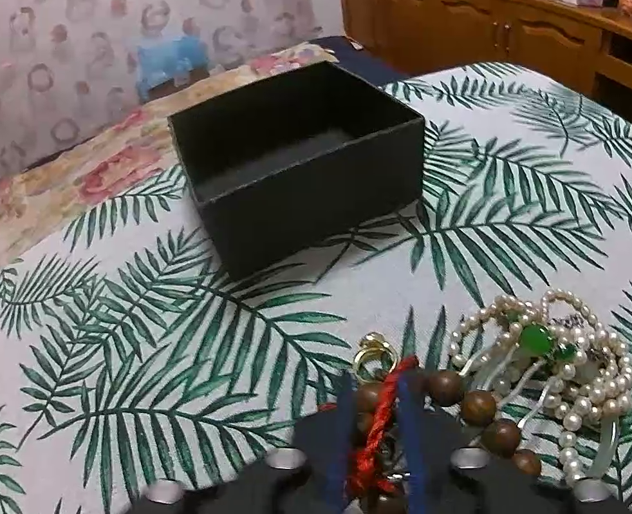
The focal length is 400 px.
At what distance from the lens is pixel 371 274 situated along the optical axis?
8.13 inches

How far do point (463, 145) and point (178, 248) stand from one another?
0.709ft

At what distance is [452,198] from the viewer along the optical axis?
0.24 m

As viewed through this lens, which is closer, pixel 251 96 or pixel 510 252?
pixel 510 252

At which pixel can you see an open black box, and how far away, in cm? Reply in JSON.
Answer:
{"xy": [314, 213], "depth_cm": 21.0}

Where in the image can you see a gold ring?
(375, 348)

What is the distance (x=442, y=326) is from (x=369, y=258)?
0.188 feet

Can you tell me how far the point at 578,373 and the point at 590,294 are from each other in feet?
0.20

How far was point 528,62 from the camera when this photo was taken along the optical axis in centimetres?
110.2

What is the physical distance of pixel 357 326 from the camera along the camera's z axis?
0.19 meters

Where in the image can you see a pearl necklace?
(591, 368)

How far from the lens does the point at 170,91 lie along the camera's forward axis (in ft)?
5.39

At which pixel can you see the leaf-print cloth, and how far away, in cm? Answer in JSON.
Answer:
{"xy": [153, 361], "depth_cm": 19.2}

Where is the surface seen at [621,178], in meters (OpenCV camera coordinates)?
(0.226, -0.065, 0.230)

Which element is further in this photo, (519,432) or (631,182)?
(631,182)

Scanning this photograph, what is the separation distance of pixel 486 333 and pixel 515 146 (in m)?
0.17

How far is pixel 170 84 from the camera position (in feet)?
5.47

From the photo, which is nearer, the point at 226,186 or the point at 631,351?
the point at 631,351

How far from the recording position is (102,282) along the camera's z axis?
0.789 ft

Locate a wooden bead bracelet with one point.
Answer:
[478, 404]

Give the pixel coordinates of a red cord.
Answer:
(378, 426)

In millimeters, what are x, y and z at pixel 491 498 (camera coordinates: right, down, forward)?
(31, 45, 58)

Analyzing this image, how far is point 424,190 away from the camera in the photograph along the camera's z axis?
24.6 centimetres
